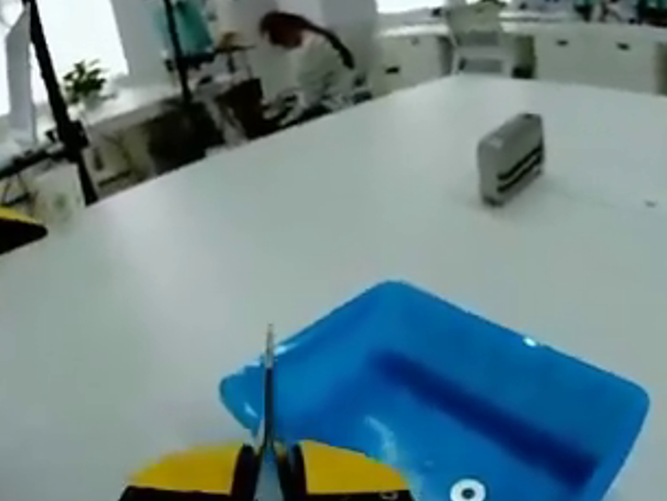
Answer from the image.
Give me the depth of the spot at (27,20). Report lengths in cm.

Approx. 58 centimetres

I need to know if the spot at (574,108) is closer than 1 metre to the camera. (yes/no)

Yes

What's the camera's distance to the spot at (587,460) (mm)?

Approx. 181 millimetres

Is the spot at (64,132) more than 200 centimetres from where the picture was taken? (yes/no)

No

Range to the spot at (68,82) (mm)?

Approx. 2564 millimetres

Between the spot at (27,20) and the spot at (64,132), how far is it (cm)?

Approx. 24 centimetres

